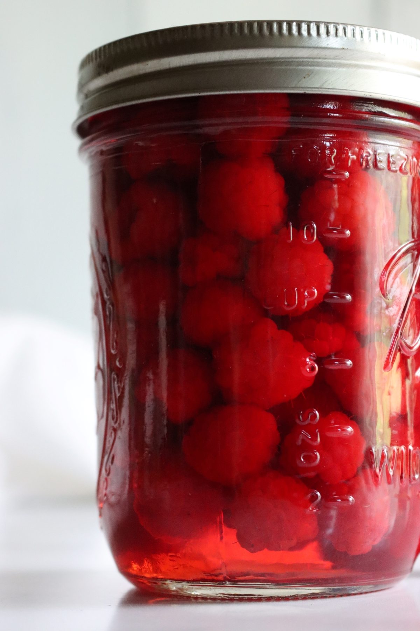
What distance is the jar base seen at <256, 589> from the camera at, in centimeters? 27.6
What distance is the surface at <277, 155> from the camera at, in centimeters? 27.6
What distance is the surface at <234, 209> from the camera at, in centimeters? 27.3
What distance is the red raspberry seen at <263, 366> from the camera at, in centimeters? 27.4
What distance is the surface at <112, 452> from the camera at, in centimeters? 30.4
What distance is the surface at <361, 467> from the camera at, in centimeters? 28.1
